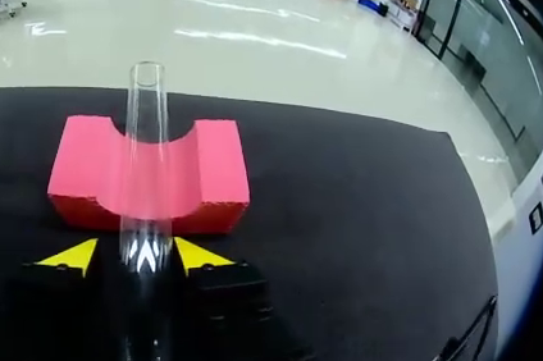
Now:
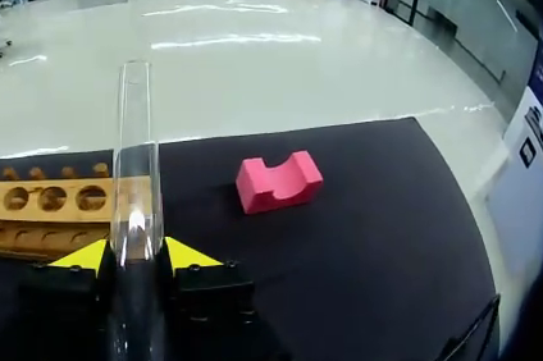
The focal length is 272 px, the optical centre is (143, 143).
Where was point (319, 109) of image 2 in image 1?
hidden
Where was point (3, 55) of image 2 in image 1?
[15, 15]
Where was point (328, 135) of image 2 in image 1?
[311, 124]
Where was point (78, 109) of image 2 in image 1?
[73, 77]
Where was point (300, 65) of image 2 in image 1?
[319, 73]
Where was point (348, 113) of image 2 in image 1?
hidden
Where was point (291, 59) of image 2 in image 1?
[310, 65]
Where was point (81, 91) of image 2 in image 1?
[81, 60]
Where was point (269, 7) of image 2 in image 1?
[299, 10]
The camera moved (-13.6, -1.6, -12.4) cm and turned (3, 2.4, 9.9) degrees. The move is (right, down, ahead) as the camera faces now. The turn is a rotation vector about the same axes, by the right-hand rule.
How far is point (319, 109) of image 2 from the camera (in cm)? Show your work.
In image 1: hidden, so can't triangulate
Depth by eye ≈ 159.9 cm
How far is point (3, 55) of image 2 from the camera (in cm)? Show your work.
In image 1: (15, 15)
Lens distortion: too large to triangulate
Depth by eye ≈ 256.3 cm
